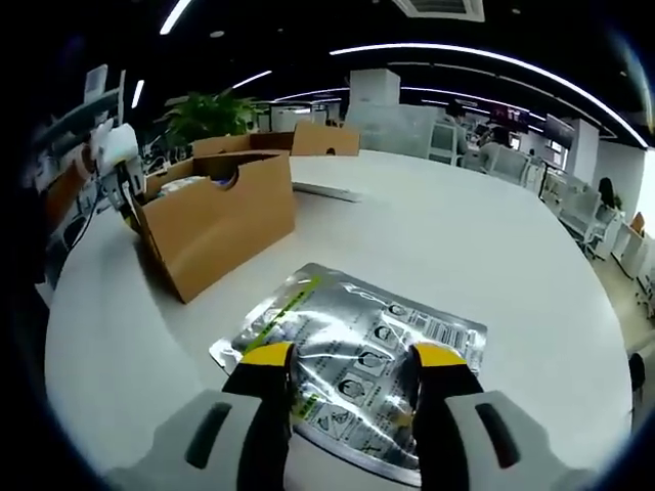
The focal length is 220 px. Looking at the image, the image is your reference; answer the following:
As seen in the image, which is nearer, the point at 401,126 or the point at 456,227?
the point at 456,227

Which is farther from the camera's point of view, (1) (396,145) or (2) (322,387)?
(1) (396,145)

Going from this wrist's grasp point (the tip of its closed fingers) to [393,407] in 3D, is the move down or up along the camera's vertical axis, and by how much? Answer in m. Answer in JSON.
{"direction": "down", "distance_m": 0.033}

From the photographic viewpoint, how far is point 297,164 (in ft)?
1.965

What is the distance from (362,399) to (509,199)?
0.545 metres

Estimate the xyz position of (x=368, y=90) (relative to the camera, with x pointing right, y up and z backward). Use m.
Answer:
(0.608, 3.636, -3.965)

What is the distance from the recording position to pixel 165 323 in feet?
0.426

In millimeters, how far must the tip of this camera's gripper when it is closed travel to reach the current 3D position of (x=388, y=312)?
37

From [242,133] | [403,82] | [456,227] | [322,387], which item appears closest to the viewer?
[322,387]

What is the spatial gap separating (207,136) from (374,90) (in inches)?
187.46

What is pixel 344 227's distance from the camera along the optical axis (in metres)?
0.266

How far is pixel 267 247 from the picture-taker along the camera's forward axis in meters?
0.227

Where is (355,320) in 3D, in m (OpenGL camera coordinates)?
(0.010, -0.051, -0.150)

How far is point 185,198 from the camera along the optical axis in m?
0.128

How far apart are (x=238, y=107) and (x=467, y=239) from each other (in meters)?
0.813

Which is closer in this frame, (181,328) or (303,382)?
(303,382)

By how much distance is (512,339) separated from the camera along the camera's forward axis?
0.121m

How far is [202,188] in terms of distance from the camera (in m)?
0.139

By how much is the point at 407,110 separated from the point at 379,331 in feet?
3.277

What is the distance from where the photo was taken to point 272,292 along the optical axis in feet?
0.567

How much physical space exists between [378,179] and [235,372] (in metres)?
0.447

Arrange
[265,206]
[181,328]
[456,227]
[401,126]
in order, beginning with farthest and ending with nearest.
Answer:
[401,126] → [456,227] → [265,206] → [181,328]

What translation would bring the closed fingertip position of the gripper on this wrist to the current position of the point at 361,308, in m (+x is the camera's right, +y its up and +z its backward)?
(0.003, 0.011, -0.031)

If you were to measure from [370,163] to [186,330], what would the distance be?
62.1 centimetres

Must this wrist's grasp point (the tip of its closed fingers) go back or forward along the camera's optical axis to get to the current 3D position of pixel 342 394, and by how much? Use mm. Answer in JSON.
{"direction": "back", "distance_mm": 24}

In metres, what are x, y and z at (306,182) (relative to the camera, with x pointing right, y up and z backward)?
(-0.075, 0.139, -0.434)

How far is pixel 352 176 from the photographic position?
469mm
